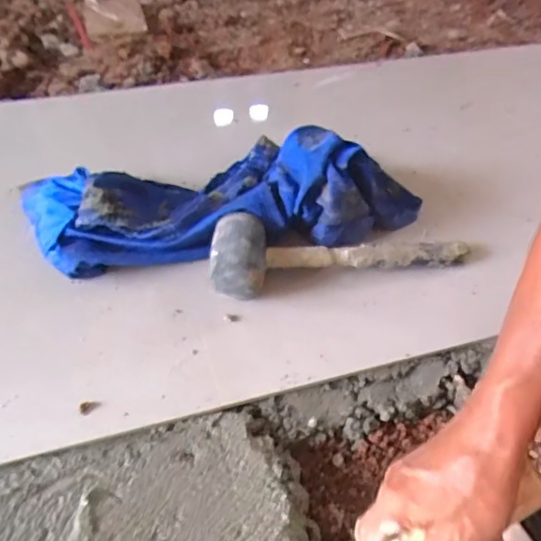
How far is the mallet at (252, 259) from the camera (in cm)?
61.5
